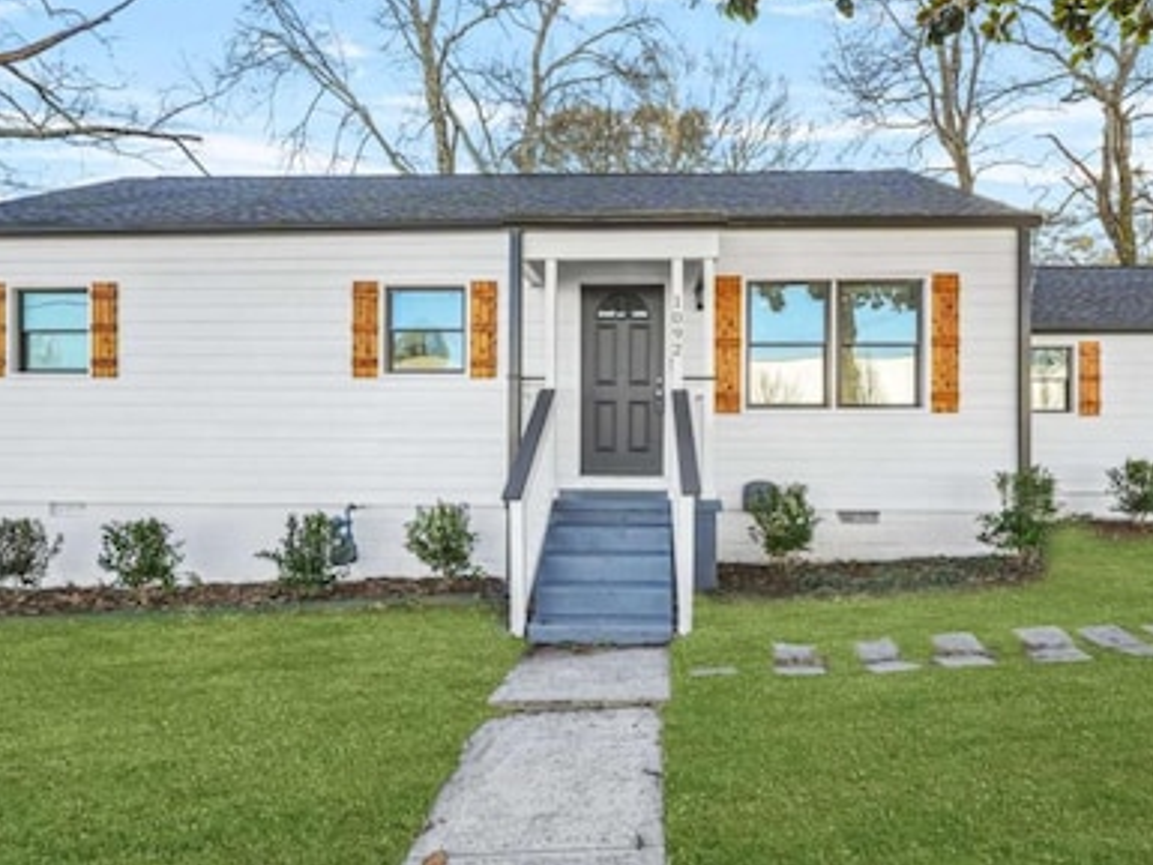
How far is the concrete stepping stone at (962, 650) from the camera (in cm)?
581.6
